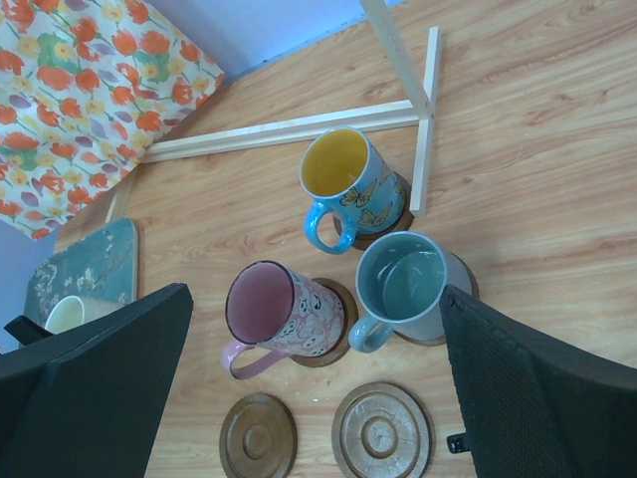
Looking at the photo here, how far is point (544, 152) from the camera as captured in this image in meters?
0.469

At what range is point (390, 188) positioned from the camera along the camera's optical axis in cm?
47.9

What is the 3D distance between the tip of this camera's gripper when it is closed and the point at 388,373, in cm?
35.9

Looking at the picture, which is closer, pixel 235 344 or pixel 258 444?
pixel 235 344

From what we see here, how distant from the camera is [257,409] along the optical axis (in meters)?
0.532

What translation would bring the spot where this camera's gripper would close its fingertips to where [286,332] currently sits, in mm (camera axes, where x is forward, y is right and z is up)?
(269, -28, -72)

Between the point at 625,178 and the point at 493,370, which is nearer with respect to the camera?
the point at 493,370

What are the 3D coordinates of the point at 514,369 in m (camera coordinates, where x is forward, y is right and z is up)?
(0.088, 0.041, -0.027)

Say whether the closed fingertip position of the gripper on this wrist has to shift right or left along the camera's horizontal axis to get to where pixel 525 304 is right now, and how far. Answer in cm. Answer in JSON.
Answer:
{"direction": "right", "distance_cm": 21.2}

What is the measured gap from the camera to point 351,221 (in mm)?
492

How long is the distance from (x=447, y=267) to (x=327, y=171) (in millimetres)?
182

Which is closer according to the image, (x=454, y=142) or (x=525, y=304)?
(x=525, y=304)

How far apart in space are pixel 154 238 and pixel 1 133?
0.270 metres

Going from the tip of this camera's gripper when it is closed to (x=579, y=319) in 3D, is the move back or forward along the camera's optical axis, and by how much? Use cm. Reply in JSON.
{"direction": "forward", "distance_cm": 25.1}

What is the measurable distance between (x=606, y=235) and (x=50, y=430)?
47.3 centimetres

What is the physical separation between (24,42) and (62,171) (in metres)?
0.215

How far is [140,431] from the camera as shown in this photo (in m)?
0.113

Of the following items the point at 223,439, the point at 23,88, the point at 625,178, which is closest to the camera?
the point at 625,178

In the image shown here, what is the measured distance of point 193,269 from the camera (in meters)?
0.682

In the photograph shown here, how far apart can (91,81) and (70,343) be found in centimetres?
68.5

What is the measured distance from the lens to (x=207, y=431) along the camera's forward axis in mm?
566

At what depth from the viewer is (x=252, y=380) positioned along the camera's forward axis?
1.831 feet

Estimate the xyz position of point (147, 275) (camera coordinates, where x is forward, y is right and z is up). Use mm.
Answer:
(732, -289, -61)

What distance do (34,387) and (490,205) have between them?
1.569 ft

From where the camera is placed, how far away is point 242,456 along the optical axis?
520mm

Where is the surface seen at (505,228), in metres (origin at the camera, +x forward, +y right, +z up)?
(0.463, 0.205, 0.012)

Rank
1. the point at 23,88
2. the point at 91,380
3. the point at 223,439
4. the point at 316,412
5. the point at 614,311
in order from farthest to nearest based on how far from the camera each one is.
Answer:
the point at 23,88, the point at 223,439, the point at 316,412, the point at 614,311, the point at 91,380
